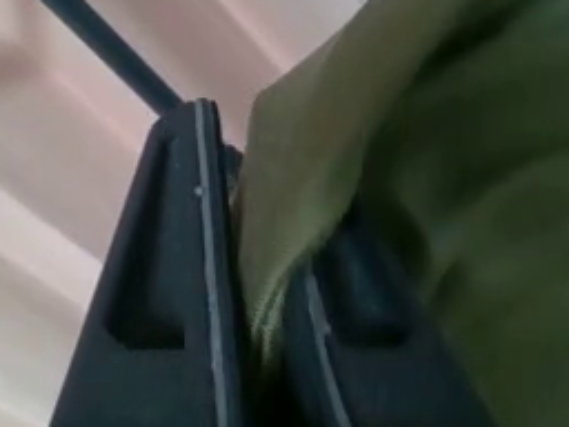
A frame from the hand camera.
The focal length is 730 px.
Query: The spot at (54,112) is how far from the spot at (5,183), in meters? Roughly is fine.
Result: ~0.09 m
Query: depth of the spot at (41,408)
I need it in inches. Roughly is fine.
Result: ~40 in
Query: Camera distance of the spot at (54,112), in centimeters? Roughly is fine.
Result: ~72 cm
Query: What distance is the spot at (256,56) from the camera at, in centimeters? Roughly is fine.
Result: ~78 cm
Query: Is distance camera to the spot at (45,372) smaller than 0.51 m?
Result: No
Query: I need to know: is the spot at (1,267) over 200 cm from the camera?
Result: No
